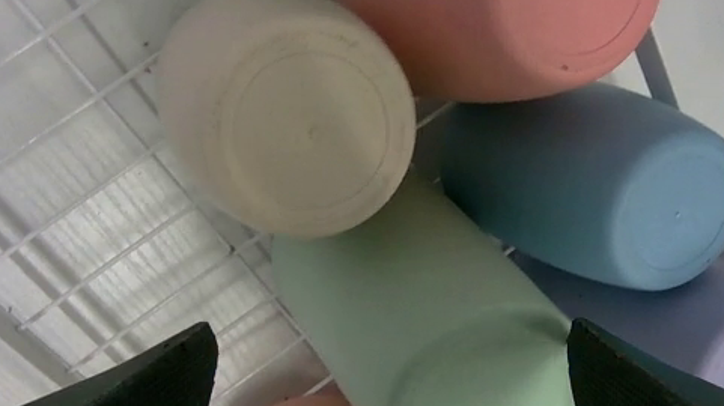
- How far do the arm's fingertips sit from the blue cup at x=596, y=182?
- 3.2 inches
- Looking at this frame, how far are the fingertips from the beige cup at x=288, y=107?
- 2.4 inches
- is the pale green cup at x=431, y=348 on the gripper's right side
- Yes
